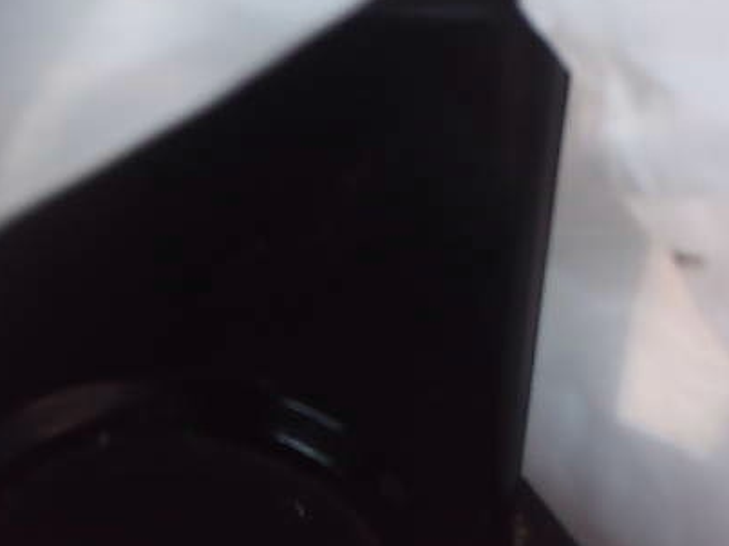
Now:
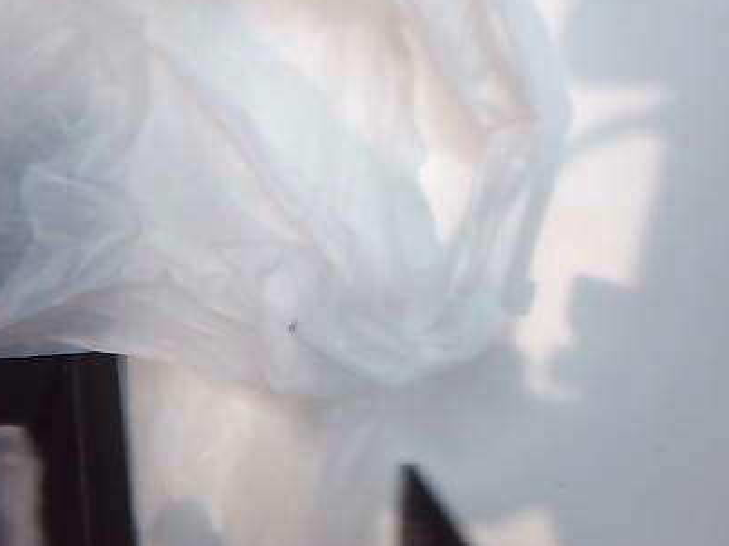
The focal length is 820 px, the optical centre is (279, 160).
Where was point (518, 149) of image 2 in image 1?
out of view
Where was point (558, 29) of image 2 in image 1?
out of view
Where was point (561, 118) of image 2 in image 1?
out of view
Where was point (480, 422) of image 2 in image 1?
out of view
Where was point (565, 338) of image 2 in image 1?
out of view
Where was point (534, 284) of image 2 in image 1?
out of view
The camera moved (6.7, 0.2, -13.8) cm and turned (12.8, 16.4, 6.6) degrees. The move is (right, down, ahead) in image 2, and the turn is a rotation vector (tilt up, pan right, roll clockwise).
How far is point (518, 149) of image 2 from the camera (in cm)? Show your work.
Match in image 1: out of view, so can't triangulate
Estimated depth ≈ 19.4 cm
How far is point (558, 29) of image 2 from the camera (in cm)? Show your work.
Match in image 1: out of view, so can't triangulate
Estimated depth ≈ 19.1 cm
